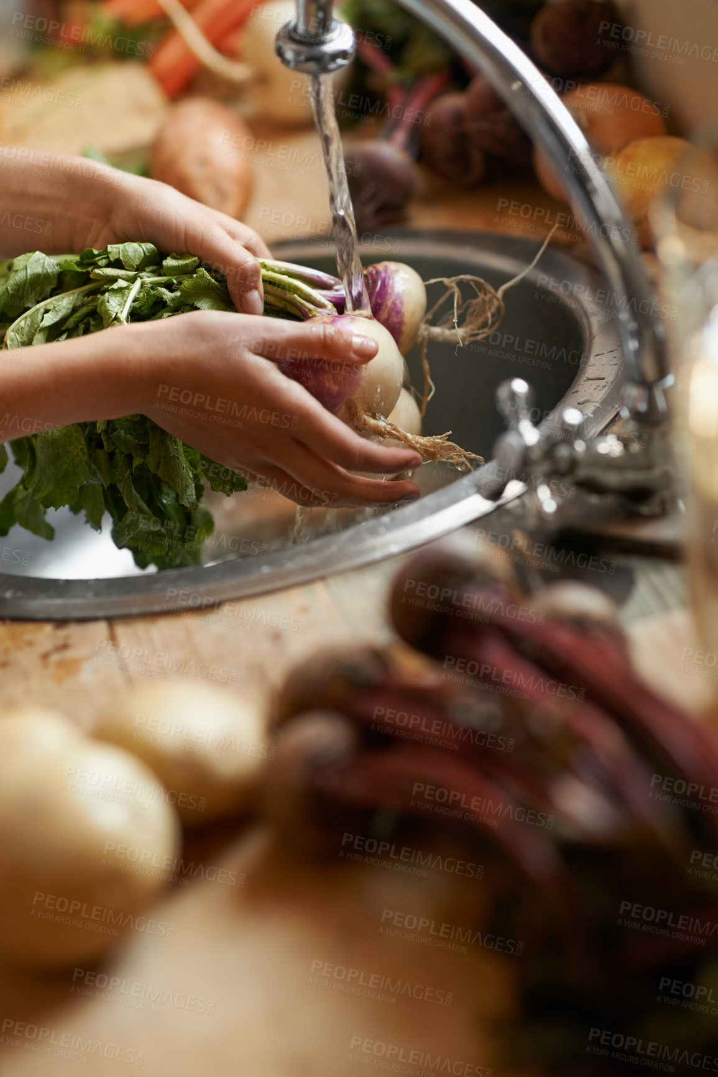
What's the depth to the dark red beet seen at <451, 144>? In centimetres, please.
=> The picture puts the dark red beet seen at <451, 144> at a depth of 106.1 cm.
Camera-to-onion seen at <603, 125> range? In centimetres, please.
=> Along the camera's viewing axis, the onion seen at <603, 125> is 94.2 cm out.
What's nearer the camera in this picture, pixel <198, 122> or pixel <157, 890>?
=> Checking pixel <198, 122> against pixel <157, 890>, the one with less depth is pixel <157, 890>.
